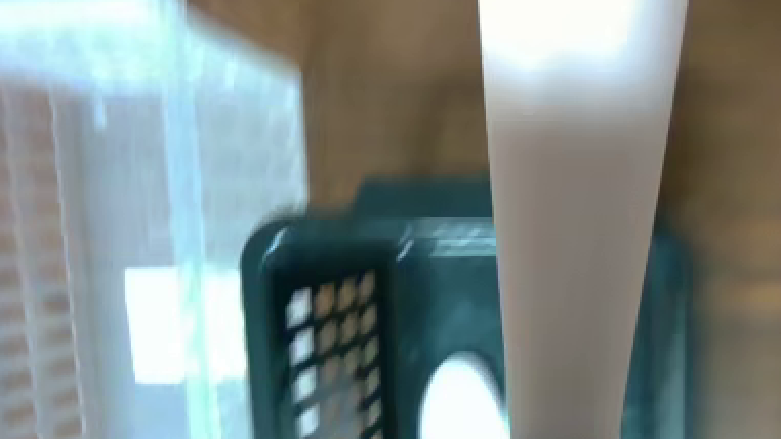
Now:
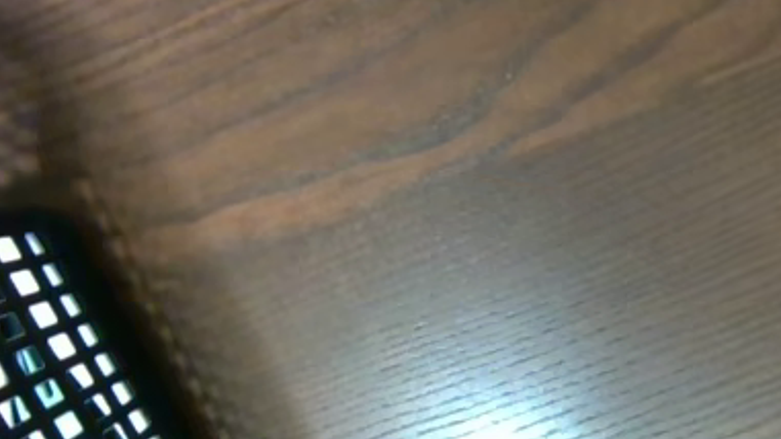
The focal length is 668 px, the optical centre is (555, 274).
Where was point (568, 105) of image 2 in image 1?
out of view
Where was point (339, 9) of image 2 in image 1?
out of view
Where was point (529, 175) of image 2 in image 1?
out of view
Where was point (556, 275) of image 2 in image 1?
out of view
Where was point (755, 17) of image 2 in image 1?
out of view
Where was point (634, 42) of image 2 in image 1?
out of view
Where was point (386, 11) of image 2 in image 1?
out of view
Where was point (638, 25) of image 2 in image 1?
out of view
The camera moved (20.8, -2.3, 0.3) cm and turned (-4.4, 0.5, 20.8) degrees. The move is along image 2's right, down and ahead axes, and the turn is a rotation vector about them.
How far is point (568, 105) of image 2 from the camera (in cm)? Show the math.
Match in image 1: out of view, so can't triangulate
Depth ≈ 24.3 cm
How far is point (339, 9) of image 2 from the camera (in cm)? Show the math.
Match in image 1: out of view, so can't triangulate
Depth ≈ 23.9 cm
